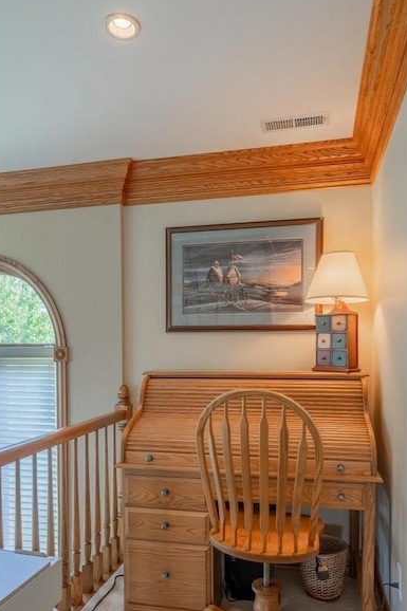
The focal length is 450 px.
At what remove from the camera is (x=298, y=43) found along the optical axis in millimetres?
1841

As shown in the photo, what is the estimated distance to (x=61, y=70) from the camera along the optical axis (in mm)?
2031

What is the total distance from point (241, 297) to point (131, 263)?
0.77 metres

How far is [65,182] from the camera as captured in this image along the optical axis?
3.03 metres

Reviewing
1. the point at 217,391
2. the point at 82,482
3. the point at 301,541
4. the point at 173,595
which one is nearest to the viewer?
the point at 301,541

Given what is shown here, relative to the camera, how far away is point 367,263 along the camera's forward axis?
8.68 feet

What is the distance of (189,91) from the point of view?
7.07 ft

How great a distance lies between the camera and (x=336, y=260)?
2.32 metres

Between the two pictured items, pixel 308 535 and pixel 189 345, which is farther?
pixel 189 345

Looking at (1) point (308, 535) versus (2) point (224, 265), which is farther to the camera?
(2) point (224, 265)

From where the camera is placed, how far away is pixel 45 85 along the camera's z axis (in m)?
2.15

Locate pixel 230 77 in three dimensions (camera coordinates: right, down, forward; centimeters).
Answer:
(12, -96, 205)

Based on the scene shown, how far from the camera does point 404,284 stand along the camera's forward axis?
1671 millimetres

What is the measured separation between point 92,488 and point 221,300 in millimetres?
1453

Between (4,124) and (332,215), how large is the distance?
1860 mm

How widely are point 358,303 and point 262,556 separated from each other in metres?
1.64

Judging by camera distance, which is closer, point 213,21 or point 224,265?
point 213,21

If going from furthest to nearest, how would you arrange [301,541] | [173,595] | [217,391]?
[217,391] → [173,595] → [301,541]

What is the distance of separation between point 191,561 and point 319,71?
7.32 ft

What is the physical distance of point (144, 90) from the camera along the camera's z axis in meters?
2.15

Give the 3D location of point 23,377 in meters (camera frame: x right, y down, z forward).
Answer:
(-1.29, 0.53, 3.18)

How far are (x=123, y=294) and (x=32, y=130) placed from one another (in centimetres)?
103

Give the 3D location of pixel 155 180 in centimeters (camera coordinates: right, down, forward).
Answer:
(-30, -77, 295)
